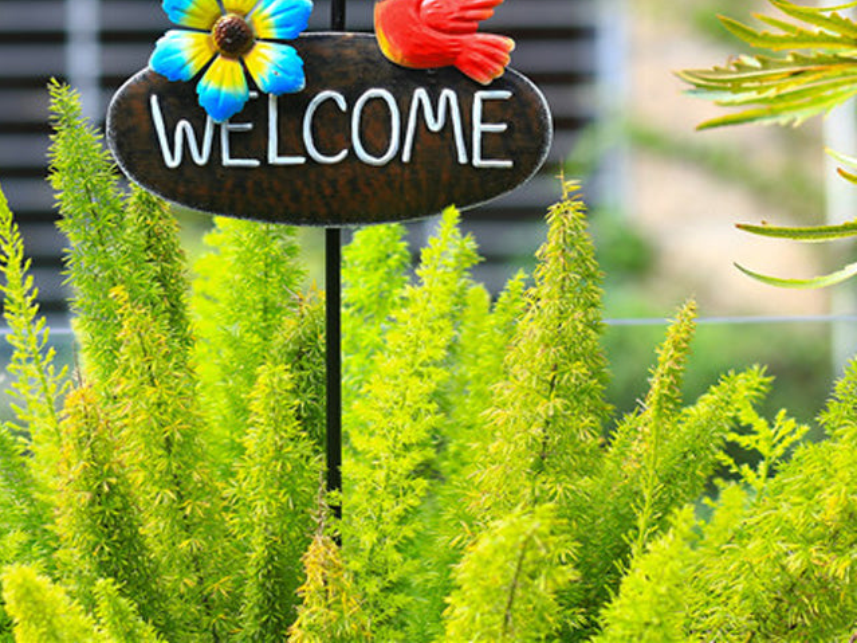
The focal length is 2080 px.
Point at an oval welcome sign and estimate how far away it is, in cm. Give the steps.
Pixel: (333, 141)
Edges: (111, 145), (550, 133)
Size in the image = √((550 - 111)² + (145 - 133)²) = 439 px
True size ≈ 27.2 cm
Distance from the camera = focal length · true size / size in the image = 2080 · 27.2 / 439 = 128.9 cm
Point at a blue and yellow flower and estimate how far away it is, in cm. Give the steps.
Pixel: (231, 35)
Edges: (153, 50), (309, 19)
Size in the image = √((309 - 153)² + (50 - 19)²) = 159 px
True size ≈ 9.8 cm
Distance from the camera = focal length · true size / size in the image = 2080 · 9.8 / 159 = 128.2 cm
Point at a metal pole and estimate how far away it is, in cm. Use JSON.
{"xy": [330, 235], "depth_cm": 130.6}
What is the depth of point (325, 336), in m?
1.296
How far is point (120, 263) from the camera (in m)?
1.292
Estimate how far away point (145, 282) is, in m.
1.292
